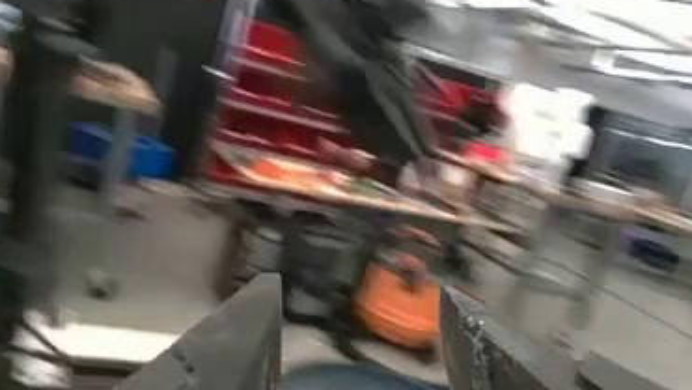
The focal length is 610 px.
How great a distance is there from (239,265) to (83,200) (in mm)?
864

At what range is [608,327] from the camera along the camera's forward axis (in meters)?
4.338

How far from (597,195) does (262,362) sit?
3874 mm

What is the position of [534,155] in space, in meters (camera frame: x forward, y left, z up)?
(3.468, -1.041, 0.220)

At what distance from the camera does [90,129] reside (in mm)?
3145

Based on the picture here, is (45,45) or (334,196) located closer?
(45,45)

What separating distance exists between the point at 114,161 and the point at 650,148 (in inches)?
166.20

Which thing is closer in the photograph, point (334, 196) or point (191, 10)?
point (334, 196)

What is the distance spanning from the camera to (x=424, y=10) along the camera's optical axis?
48.7 centimetres

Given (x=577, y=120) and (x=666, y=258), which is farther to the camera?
(x=666, y=258)

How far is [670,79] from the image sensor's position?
499.0 cm

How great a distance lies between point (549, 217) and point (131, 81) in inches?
96.23

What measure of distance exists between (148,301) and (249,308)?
293.9 centimetres

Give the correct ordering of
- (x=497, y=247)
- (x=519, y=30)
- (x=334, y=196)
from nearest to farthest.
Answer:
(x=334, y=196) → (x=497, y=247) → (x=519, y=30)

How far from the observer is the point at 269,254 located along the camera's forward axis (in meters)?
3.010

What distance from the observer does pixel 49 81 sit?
553 mm

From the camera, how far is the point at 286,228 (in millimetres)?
3040

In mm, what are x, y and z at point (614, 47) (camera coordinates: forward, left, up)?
(4904, -2092, 1159)

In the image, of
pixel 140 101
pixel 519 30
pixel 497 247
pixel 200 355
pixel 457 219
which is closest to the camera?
pixel 200 355

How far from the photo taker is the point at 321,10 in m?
0.481

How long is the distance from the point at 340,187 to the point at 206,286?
89.5cm

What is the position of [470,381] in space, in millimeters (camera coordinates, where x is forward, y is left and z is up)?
(91, -18, -28)

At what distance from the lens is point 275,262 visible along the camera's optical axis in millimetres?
3038
